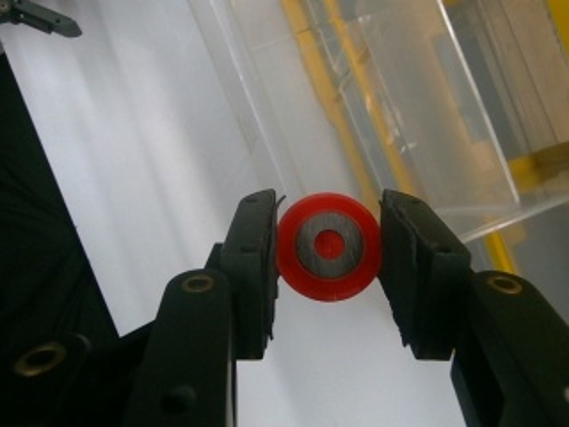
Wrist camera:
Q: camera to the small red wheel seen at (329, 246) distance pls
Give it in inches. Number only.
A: 3.6
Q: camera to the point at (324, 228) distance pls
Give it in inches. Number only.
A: 3.6
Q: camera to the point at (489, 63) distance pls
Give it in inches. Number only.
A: 9.1
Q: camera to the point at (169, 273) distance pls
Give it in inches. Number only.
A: 15.9
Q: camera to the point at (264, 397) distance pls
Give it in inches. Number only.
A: 16.1
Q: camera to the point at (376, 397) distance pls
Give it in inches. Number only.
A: 16.4
